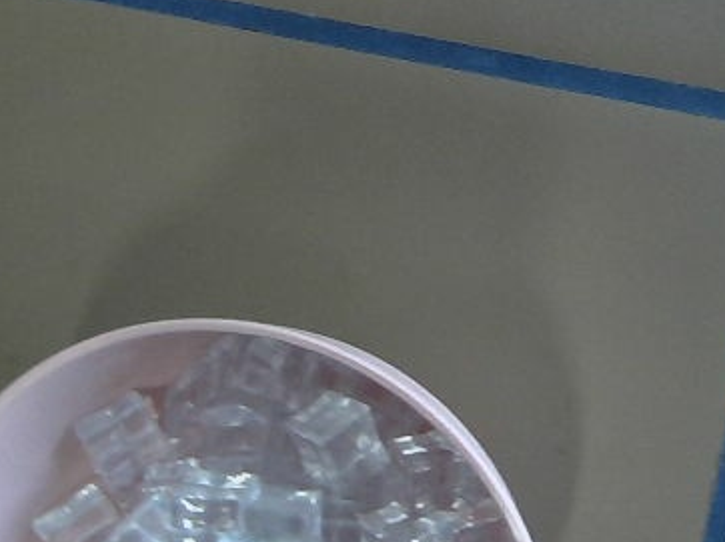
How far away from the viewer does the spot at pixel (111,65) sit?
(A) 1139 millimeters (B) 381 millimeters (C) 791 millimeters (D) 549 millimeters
(B) 381 millimeters
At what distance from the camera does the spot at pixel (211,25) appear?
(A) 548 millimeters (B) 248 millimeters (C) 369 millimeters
(C) 369 millimeters
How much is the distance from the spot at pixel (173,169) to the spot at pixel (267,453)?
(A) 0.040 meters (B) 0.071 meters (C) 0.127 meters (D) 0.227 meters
(C) 0.127 meters
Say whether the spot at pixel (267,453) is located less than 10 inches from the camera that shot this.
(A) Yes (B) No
(B) No
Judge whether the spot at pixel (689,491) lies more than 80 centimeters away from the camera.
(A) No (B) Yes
(A) No
